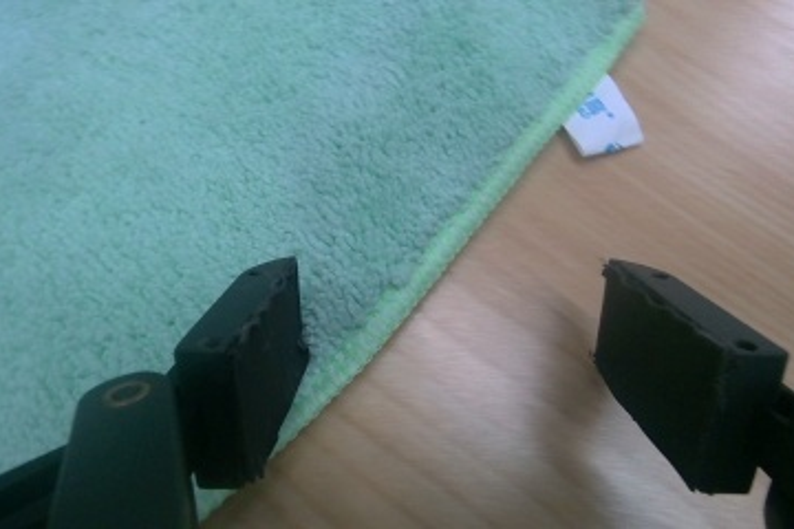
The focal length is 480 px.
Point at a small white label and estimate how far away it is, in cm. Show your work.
Pixel: (603, 126)
Edges: (586, 101), (619, 150)
Size in pixels = sqrt((619 - 586)^2 + (150 - 101)^2) = 59 px
True size ≈ 1.7 cm
Distance from the camera = focal length * true size / size in pixels = 480 * 1.7 / 59 = 13.8 cm
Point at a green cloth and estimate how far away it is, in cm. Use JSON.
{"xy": [188, 137], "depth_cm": 11.1}
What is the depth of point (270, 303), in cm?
7.5
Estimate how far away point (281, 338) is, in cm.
7.9
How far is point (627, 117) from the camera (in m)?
0.135
